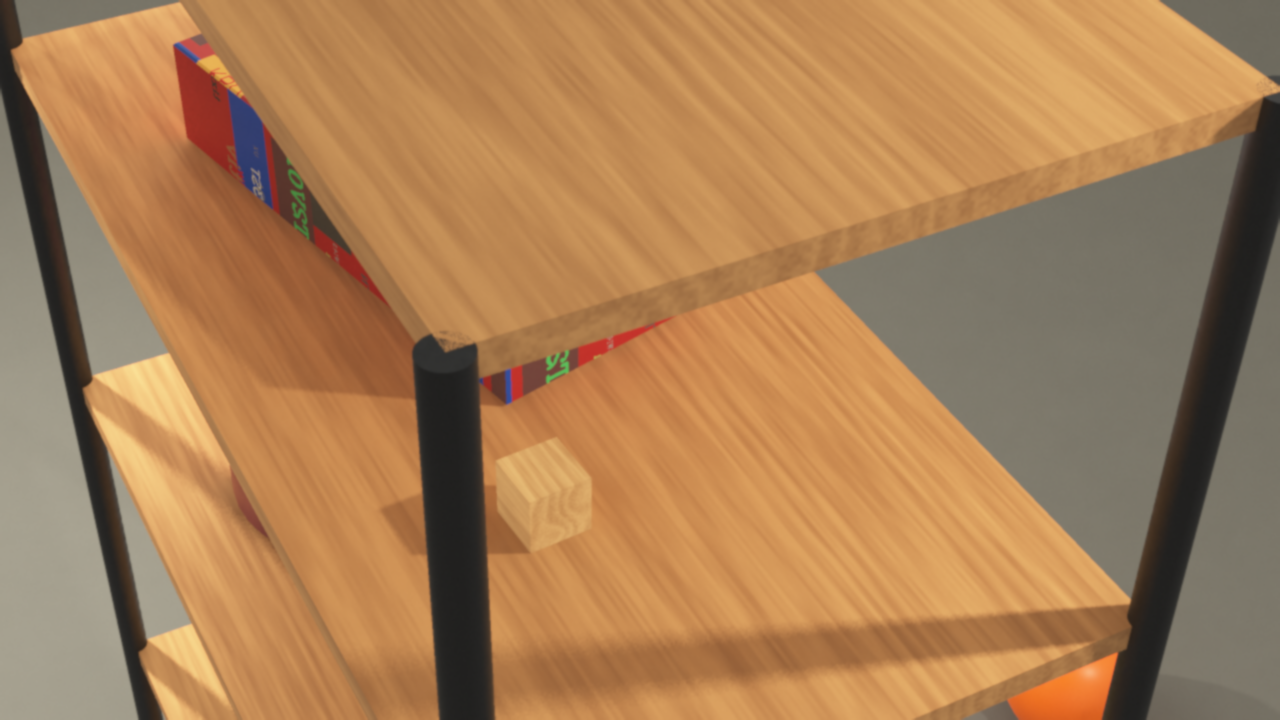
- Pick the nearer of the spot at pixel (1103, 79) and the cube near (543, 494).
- the spot at pixel (1103, 79)
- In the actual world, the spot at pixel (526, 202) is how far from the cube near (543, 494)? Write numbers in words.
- six inches
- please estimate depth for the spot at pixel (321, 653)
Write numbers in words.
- thirty inches
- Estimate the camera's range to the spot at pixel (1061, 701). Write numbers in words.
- forty-four inches
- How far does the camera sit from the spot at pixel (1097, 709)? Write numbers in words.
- forty-four inches
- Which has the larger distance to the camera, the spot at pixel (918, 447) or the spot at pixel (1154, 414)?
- the spot at pixel (1154, 414)
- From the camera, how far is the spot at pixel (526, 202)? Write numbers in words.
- sixteen inches
